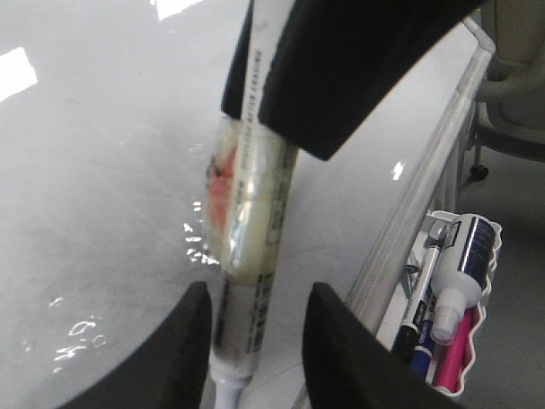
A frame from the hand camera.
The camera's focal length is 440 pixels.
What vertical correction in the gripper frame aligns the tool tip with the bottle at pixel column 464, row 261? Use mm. down by 133 mm
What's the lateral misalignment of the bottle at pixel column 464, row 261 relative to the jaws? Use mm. right by 192 mm
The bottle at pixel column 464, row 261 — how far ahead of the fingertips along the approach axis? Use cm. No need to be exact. 26 cm
